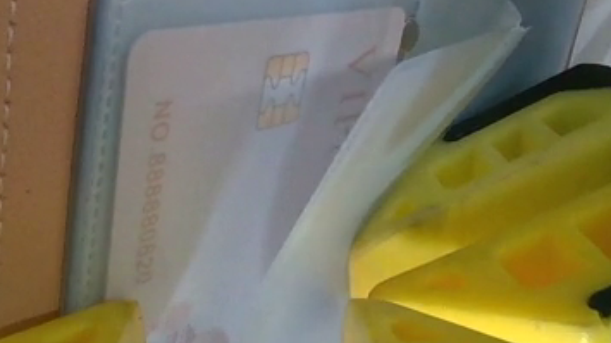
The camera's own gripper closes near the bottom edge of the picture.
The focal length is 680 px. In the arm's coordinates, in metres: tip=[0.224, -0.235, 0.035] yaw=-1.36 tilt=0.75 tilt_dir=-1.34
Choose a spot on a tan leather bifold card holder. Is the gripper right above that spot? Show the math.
Tan leather bifold card holder: pixel (16, 169)
Going straight down, the gripper lands at: (171, 276)
Offset right in the image ≈ -0.021 m
Offset up in the image ≈ 0.028 m
Image right, in the arm's axes = (cos(yaw), sin(yaw)) = (cos(-1.36), sin(-1.36)) = (0.209, -0.978)
Image up, in the arm's axes = (-sin(yaw), cos(yaw)) = (0.978, 0.209)
Move = offset right × image right + offset up × image up = -0.021 × (0.209, -0.978) + 0.028 × (0.978, 0.209) = (0.023, 0.026) m
Target = tip + move = (0.224, -0.235) + (0.023, 0.026) = (0.247, -0.209) m
Distance to move = √(0.023² + 0.026²) = 0.035 m
Lined up (within 0.02 m)? 0.035 ≥ 0.02, so no
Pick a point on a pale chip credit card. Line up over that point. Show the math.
Pale chip credit card: pixel (248, 100)
Going straight down, the gripper lands at: (171, 276)
Offset right in the image ≈ 0.016 m
Offset up in the image ≈ 0.025 m
Image right, in the arm's axes = (cos(yaw), sin(yaw)) = (cos(-1.36), sin(-1.36)) = (0.209, -0.978)
Image up, in the arm's axes = (-sin(yaw), cos(yaw)) = (0.978, 0.209)
Move = offset right × image right + offset up × image up = 0.016 × (0.209, -0.978) + 0.025 × (0.978, 0.209) = (0.028, -0.010) m
Target = tip + move = (0.224, -0.235) + (0.028, -0.010) = (0.252, -0.245) m
Distance to move = √(0.028² + (-0.010)²) = 0.030 m
Lined up before moving (within 0.02 m)? 0.030 ≥ 0.02, so no
